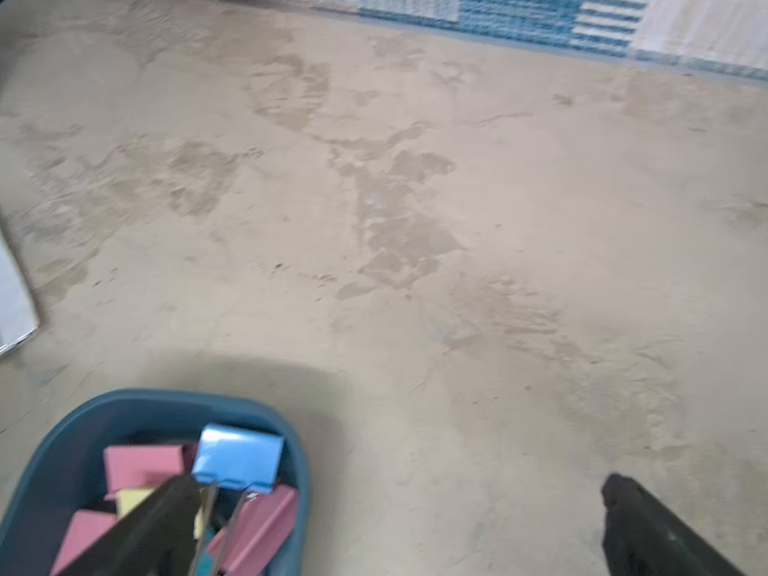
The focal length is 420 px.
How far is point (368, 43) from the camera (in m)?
0.515
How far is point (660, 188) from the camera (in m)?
0.409
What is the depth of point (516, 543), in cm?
27.7
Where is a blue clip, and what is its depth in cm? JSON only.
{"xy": [238, 456], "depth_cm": 27.3}
